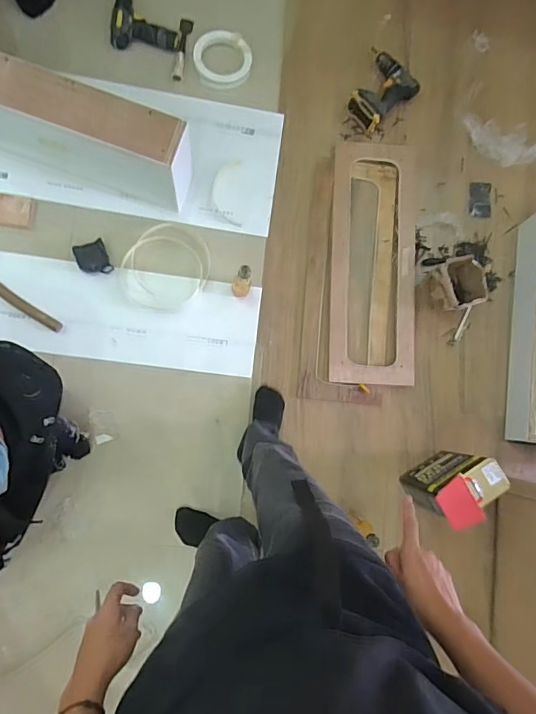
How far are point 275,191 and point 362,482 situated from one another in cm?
88.1

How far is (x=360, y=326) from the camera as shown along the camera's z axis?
1380 millimetres

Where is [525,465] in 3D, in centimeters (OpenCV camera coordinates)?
(76.0, 32.1, 139.7)

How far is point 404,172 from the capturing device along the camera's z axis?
1440 mm

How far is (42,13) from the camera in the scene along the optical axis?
1.338 m

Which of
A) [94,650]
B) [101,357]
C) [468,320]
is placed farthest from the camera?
[468,320]

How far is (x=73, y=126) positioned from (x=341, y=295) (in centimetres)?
81.3

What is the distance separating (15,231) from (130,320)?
1.298 ft

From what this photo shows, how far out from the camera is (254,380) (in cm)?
133.4

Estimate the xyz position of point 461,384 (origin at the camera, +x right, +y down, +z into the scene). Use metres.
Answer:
(0.576, 0.081, 1.408)

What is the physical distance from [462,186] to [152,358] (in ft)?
3.569

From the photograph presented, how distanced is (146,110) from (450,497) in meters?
1.134

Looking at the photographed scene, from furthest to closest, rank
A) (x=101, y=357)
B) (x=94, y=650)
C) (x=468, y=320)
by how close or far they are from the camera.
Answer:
(x=468, y=320) > (x=101, y=357) > (x=94, y=650)

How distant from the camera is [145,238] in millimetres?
1312

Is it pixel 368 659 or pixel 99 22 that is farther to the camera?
pixel 99 22

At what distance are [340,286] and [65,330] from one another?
780 mm

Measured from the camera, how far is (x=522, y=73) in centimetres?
154.9

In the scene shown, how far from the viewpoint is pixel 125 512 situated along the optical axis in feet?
4.211

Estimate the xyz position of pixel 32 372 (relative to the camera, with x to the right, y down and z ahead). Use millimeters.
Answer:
(-479, 32, 961)

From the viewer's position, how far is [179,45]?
137.6cm

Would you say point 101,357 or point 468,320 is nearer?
point 101,357

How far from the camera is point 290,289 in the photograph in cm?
137.7
